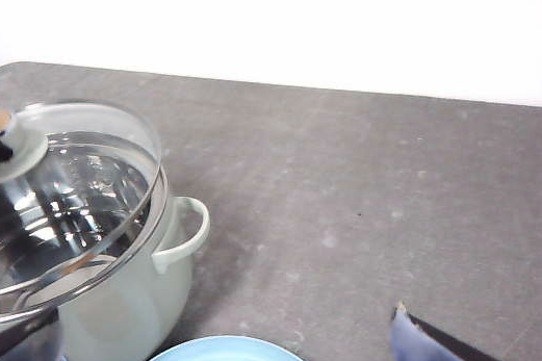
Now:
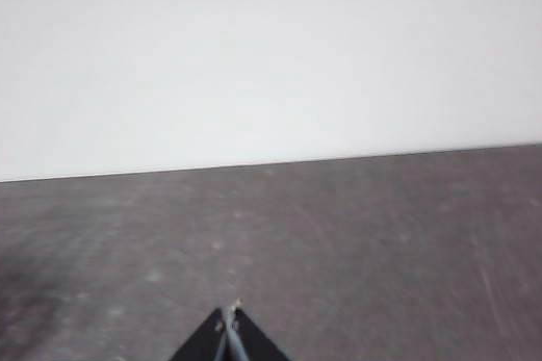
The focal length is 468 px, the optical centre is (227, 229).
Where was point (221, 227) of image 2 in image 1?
[401, 188]
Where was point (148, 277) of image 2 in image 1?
[323, 240]
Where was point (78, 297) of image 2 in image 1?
[257, 248]
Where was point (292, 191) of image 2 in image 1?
[489, 152]
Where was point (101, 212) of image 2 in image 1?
[273, 140]
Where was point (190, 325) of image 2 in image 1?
[366, 311]
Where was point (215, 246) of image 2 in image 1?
[394, 214]
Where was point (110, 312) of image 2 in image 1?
[288, 275]
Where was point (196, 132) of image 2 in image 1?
[386, 53]
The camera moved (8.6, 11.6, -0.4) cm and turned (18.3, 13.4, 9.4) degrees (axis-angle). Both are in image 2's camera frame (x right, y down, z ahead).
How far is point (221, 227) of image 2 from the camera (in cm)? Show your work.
In image 1: (401, 188)
Lens distortion: small
Without the rotation = (401, 188) rotated by (-18.3, -13.4, -9.4) degrees = (289, 319)
Shift in y = 319 − 227 = 92 px
Pixels from centre = 319 − 229 = 90 px
Depth = (focal length × move down − pixels from centre × move ahead) ÷ shift = (468 × 11.6 − 90 × (-0.4)) ÷ 92 = (5428.8 − (-36)) ÷ 92 = 5464.8 ÷ 92 = 59.4 cm
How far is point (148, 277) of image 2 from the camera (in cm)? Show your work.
In image 1: (323, 240)
Lens distortion: small
Without the rotation = (323, 240) rotated by (-18.3, -13.4, -9.4) degrees = (227, 386)
Shift in y = 386 − 277 = 109 px
Pixels from centre = 386 − 229 = 157 px
Depth = (focal length × move down − pixels from centre × move ahead) ÷ shift = (468 × 11.6 − 157 × (-0.4)) ÷ 109 = (5428.8 − (-62.8)) ÷ 109 = 5491.6 ÷ 109 = 50.4 cm
